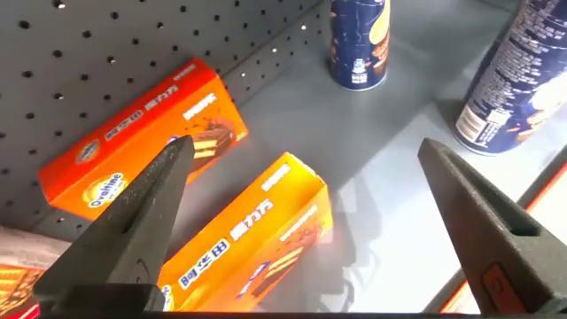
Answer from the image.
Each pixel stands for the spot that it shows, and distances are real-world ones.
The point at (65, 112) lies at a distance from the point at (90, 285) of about 228 mm.
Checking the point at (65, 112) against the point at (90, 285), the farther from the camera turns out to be the point at (65, 112).
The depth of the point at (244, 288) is 207 mm.
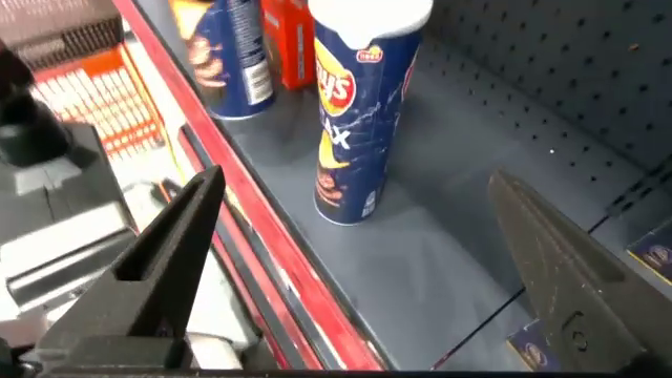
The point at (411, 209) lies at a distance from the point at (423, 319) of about 112 mm.
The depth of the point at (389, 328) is 289 mm.
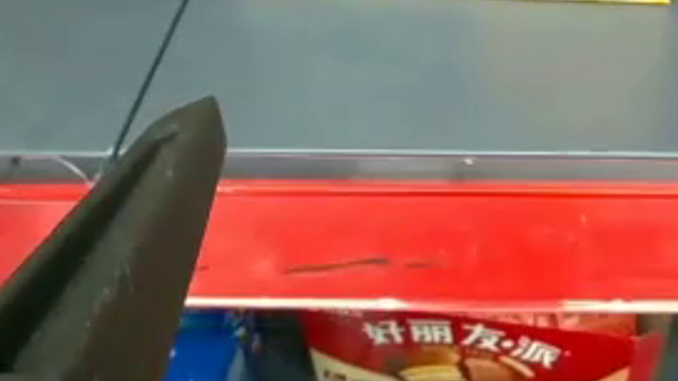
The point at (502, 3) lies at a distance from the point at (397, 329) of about 320 mm.
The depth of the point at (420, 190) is 238 mm.
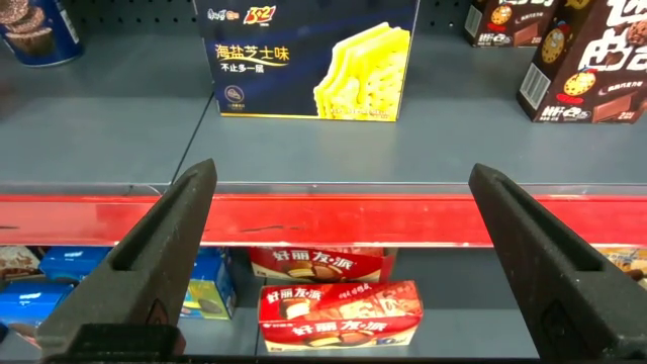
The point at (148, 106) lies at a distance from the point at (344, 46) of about 200 mm.
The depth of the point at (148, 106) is 324 mm.
